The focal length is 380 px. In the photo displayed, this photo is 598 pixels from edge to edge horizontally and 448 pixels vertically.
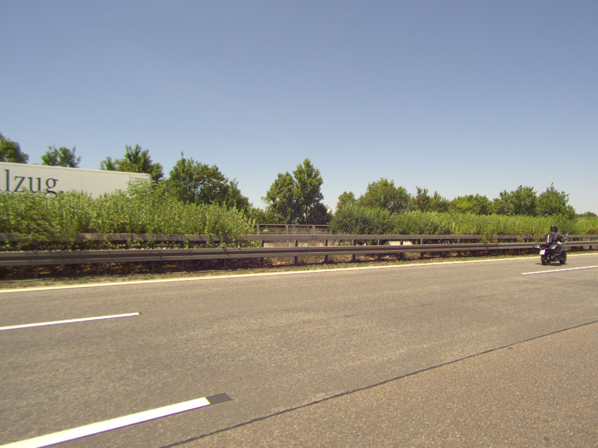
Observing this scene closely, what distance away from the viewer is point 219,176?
33.4 meters

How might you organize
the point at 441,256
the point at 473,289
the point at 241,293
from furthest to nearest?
1. the point at 441,256
2. the point at 473,289
3. the point at 241,293

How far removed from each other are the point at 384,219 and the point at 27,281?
12561 millimetres

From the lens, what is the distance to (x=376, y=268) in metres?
12.0

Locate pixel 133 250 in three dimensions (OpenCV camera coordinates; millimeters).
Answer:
(-4482, 699, 10410)

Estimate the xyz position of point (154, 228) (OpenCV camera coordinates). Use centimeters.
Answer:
(-423, 13, 1124)

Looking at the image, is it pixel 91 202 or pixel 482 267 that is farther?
pixel 482 267

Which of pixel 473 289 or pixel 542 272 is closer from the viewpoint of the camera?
pixel 473 289

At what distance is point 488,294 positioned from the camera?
7856 mm

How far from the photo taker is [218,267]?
1130 centimetres

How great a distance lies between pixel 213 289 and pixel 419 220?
40.1 feet

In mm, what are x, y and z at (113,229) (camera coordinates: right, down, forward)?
(-4960, 152, 10270)

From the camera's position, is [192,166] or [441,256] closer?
[441,256]

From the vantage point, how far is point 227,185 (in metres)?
36.0

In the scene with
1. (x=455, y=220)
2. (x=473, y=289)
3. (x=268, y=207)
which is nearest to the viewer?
(x=473, y=289)

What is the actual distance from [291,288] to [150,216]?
5100 millimetres

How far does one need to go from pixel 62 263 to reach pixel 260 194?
97.0ft

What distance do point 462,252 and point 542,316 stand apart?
40.3 ft

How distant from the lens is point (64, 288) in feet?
26.1

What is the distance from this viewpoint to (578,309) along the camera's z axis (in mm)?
6545

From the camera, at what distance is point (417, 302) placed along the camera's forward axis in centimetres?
698

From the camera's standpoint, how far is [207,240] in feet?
38.2

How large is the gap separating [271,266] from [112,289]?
5.12 metres
